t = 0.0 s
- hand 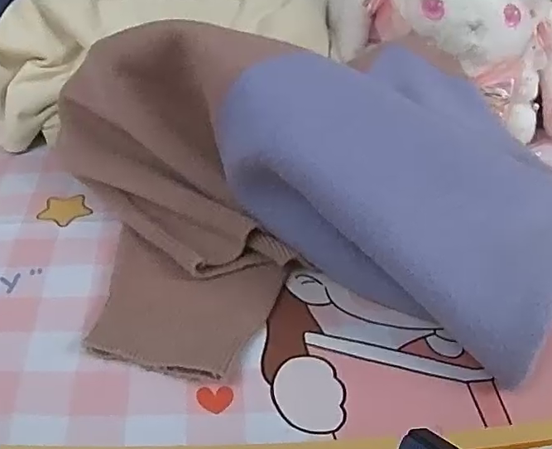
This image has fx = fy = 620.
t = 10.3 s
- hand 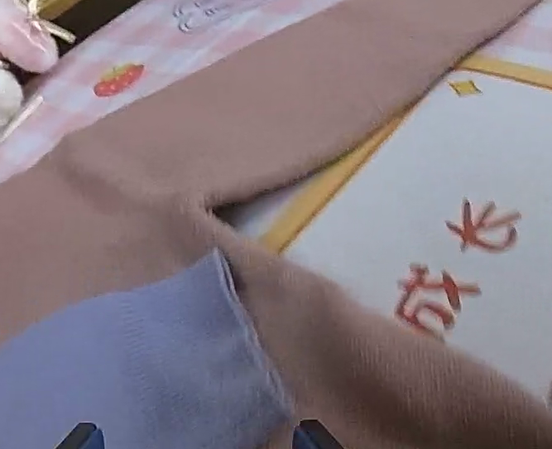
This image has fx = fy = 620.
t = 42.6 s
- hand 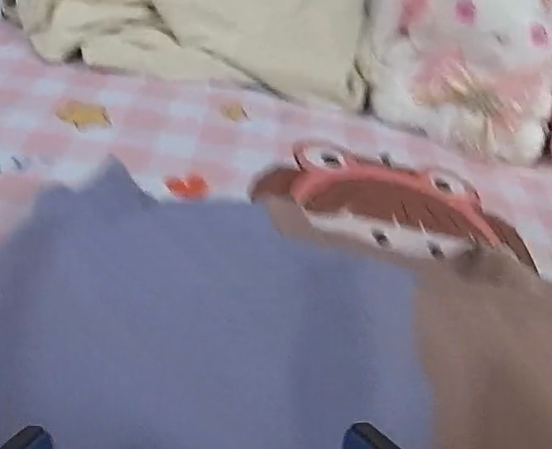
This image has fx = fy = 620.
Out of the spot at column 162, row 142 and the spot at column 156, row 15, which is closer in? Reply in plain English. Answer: It's the spot at column 162, row 142.
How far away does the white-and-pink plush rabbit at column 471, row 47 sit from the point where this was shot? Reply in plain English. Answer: About 45.1 cm from the camera.
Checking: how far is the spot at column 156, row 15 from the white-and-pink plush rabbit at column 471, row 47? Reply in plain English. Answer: The distance is about 25.3 cm.
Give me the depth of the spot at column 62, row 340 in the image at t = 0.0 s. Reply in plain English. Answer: It's about 28.8 cm away.
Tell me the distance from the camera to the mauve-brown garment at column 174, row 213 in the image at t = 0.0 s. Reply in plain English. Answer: 33.8 cm, roughly.
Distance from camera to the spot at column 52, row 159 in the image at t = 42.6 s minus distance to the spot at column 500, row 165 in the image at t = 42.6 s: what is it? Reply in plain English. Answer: Looks like -14.4 cm.
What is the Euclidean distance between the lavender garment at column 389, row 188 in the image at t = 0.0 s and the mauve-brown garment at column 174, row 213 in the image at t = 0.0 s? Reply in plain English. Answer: I get 12.3 cm.
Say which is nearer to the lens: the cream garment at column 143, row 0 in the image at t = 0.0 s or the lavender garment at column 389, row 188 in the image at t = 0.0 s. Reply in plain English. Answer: The lavender garment sits closer.
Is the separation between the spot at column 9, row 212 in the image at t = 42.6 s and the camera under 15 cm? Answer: Nope.
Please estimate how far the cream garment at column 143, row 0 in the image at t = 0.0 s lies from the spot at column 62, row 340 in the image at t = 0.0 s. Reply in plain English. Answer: approx 29.9 cm
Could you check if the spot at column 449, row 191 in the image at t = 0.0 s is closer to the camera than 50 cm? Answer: Yep.
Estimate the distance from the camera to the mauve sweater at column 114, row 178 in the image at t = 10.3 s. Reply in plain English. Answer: 29.2 cm or so.
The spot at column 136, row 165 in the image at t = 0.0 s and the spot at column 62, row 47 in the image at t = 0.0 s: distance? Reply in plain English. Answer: I get 16.6 cm.
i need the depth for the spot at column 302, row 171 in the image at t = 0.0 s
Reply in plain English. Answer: About 27.5 cm.
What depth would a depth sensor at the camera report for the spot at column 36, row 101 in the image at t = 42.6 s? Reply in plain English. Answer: 40.9 cm, roughly.
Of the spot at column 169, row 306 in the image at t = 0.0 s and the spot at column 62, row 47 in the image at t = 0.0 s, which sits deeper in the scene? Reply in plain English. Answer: That would be the spot at column 62, row 47 in the image at t = 0.0 s.
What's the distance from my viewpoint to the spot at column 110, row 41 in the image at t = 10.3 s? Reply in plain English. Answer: The camera is 46.1 cm from the spot at column 110, row 41 in the image at t = 10.3 s.
